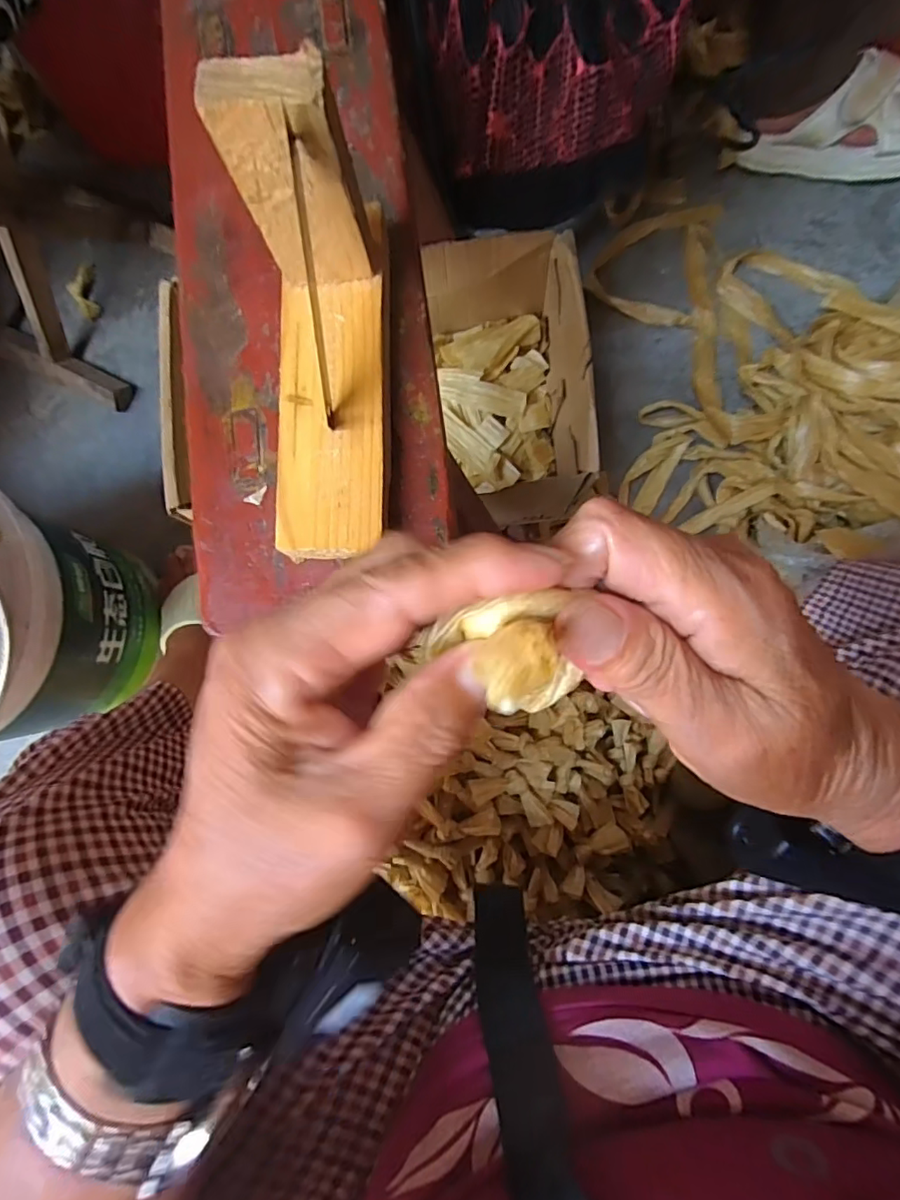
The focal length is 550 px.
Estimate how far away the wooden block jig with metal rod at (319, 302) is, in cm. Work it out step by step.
Edge pixels: (270, 55), (362, 553)
Actual size ≈ 18.6 cm
Size in the image = √((362 - 270)² + (553 - 55)²) = 506 px
Depth = focal length · actual size / size in the image = 550 · 18.6 / 506 = 20.2 cm
